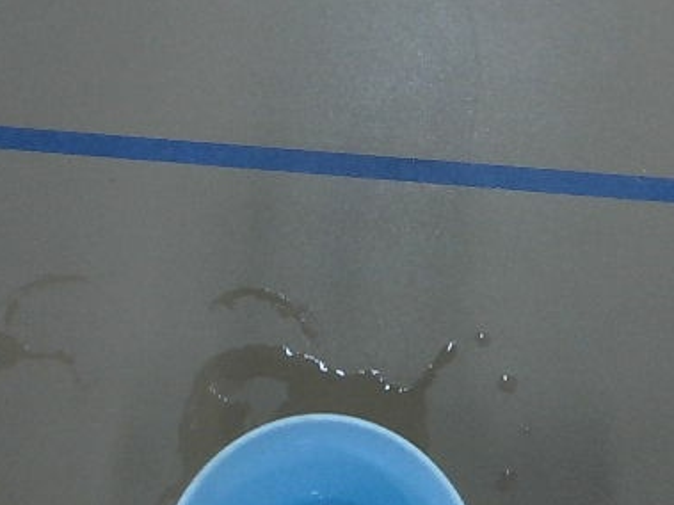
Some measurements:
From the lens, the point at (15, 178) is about 31.9 cm away.
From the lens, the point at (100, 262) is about 30.5 cm away.
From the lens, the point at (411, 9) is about 34.3 cm away.
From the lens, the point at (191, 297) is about 30.0 cm away.
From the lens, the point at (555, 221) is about 30.7 cm away.
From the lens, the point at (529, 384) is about 28.5 cm away.
